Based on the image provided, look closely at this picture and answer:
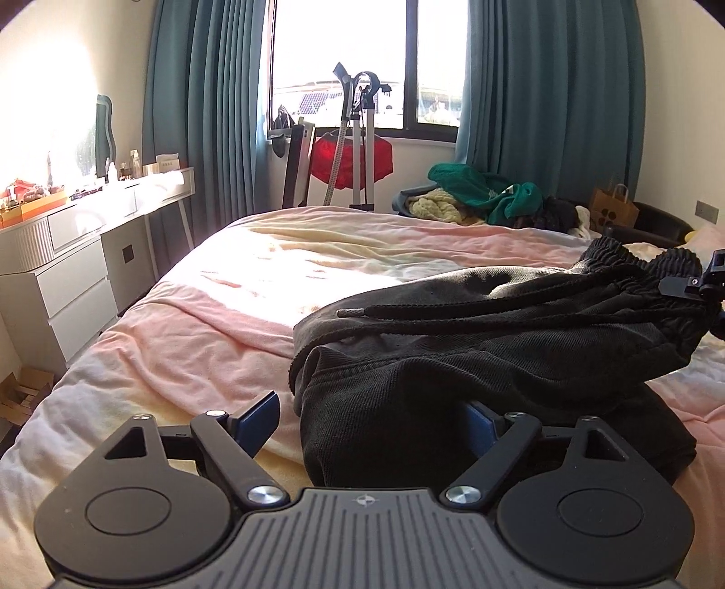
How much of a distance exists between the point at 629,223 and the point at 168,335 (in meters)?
2.118

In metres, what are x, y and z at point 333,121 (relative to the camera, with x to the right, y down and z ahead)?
(-0.196, -1.204, 1.839)

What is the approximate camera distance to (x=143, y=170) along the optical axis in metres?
1.423

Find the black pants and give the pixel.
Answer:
[476, 345]

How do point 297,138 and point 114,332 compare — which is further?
point 297,138

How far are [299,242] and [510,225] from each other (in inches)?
47.17

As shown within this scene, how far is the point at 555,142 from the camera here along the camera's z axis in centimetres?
155.8

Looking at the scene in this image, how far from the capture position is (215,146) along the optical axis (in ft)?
5.501

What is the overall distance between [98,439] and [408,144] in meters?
1.963

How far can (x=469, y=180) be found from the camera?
1.578 metres

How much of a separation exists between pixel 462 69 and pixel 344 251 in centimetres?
176.8

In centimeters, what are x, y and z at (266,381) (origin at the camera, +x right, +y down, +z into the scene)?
(-9.2, 6.0, 30.2)

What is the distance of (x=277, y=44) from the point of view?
5.215ft

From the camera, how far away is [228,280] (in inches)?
18.98

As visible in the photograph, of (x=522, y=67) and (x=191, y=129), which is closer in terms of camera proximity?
(x=522, y=67)

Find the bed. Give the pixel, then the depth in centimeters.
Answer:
(253, 308), 41.6 centimeters

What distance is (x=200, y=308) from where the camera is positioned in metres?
0.391

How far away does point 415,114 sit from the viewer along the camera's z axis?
5.746 feet

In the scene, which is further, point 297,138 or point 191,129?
point 191,129
